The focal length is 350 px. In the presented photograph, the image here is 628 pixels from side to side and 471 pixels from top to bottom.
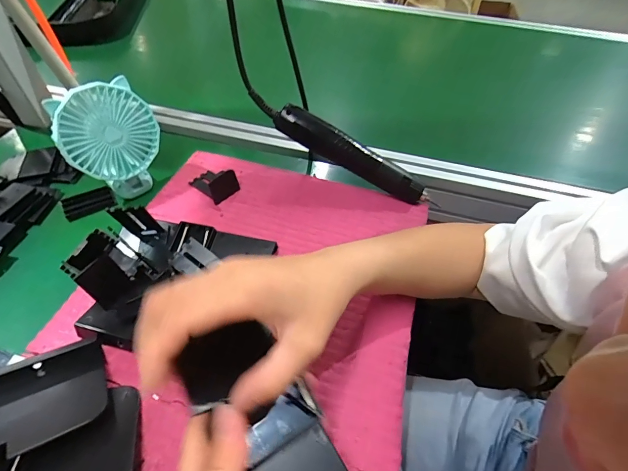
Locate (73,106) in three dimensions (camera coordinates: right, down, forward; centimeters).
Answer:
(-23.8, -12.7, 35.1)

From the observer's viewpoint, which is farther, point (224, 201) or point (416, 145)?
point (416, 145)

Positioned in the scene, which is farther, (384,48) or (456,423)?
(384,48)

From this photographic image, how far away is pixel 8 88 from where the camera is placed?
1.591ft

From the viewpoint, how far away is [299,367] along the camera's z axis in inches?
7.95

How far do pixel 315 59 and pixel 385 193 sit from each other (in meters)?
0.830

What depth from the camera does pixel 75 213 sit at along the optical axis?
417 millimetres

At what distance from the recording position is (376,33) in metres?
0.954

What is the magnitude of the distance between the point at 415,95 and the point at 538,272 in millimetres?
985

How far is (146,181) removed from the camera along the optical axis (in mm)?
437

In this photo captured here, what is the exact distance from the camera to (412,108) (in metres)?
1.201

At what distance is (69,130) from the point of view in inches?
13.99

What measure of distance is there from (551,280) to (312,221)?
0.238 m

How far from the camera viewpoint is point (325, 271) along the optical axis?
22.7 centimetres

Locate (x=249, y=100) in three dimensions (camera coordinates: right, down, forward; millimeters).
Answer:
(-262, -542, 1429)

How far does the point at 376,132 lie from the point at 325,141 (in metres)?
0.973

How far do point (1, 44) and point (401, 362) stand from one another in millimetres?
595

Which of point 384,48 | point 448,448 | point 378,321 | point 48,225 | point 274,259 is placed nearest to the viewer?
point 274,259

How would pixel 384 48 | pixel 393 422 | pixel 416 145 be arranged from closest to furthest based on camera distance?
pixel 393 422
pixel 384 48
pixel 416 145

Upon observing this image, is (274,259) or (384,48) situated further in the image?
(384,48)

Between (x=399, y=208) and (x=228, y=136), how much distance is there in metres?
0.280

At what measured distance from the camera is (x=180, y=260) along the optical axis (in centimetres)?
34.7

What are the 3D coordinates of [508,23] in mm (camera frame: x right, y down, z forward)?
(457, -497, 832)
